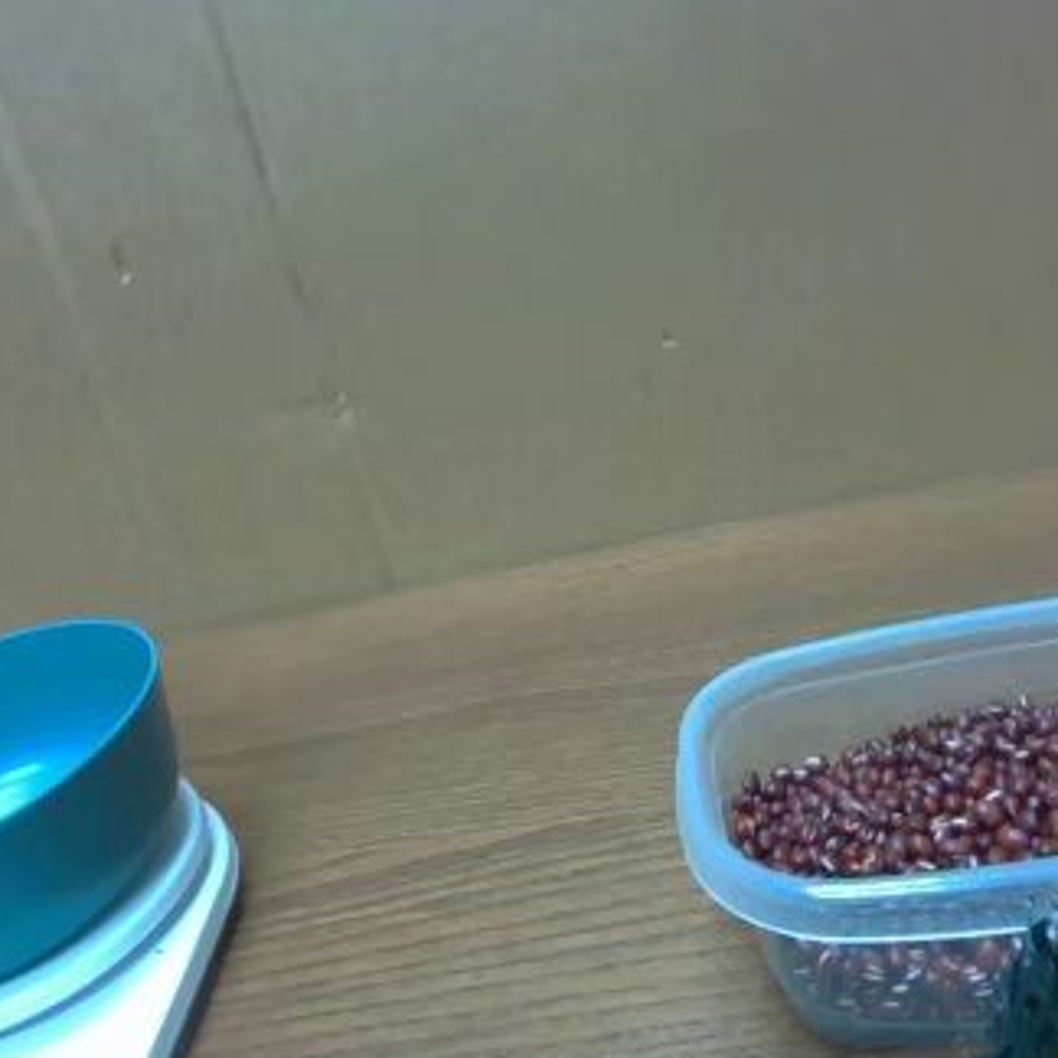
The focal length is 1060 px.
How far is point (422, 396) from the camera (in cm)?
61.2
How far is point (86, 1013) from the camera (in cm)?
35.1
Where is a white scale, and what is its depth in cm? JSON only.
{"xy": [83, 1026], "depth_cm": 34.8}
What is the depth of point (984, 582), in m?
0.491
